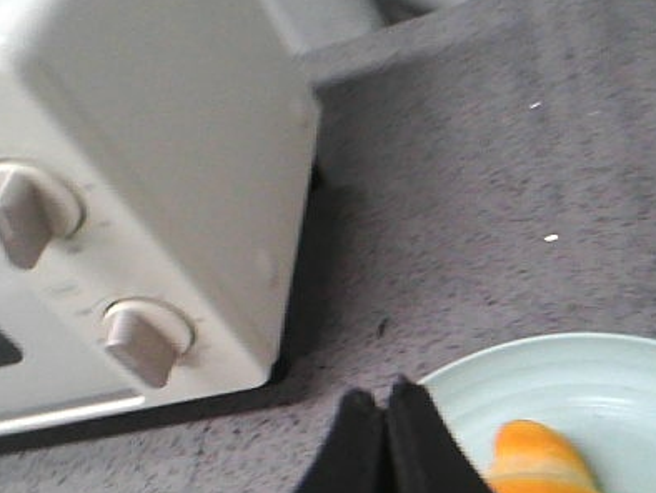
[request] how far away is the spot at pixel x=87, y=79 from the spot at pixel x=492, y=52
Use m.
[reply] 0.305
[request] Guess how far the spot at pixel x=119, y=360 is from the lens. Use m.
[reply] 0.328
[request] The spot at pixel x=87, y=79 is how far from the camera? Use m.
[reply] 0.290
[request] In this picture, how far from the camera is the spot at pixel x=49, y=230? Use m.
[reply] 0.301
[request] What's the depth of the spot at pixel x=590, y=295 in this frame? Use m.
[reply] 0.351
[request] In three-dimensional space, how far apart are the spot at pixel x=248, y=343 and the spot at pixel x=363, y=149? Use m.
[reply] 0.193
